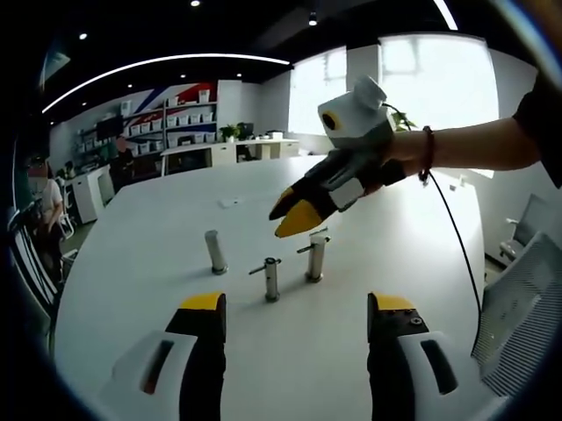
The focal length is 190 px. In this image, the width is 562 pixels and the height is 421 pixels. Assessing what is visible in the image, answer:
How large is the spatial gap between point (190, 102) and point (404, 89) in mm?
5090

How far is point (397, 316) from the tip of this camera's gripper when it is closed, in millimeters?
66

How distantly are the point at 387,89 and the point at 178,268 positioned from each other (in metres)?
3.16

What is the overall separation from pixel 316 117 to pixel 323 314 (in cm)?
401.3

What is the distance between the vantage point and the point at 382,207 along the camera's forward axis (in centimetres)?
51.1

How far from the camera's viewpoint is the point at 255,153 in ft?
13.65

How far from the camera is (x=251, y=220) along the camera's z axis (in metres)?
0.41

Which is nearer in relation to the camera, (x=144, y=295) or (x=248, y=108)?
(x=144, y=295)

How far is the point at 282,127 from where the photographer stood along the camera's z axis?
4566 mm

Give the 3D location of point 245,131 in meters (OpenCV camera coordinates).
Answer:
(-0.999, -1.739, 3.556)

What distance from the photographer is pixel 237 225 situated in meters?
0.39

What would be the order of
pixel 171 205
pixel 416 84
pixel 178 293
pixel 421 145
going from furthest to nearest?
1. pixel 416 84
2. pixel 171 205
3. pixel 178 293
4. pixel 421 145

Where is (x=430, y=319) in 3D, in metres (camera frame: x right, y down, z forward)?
(0.186, 0.143, 0.169)

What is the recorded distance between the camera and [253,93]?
4.80 metres

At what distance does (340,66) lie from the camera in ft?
8.70

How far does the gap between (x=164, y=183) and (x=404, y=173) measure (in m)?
0.87

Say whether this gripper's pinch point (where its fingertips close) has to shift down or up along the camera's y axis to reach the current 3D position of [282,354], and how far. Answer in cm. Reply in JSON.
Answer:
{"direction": "down", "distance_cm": 8.6}

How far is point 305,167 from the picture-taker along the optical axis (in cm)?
96.2

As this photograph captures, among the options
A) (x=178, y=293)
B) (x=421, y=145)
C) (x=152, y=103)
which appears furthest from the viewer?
(x=152, y=103)

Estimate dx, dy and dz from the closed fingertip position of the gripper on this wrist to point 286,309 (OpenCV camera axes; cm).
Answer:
(-1.1, 5.9, 9.2)

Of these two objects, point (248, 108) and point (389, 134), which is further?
point (248, 108)

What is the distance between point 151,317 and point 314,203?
25.3cm

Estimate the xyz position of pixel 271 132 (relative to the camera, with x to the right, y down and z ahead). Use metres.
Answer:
(-0.471, -1.803, 3.859)

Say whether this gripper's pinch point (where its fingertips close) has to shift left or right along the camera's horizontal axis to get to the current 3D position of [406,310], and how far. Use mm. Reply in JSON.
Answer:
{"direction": "right", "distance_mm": 56}

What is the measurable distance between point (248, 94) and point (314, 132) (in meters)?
2.84

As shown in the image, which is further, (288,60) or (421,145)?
(288,60)

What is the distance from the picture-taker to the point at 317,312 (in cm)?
20.3
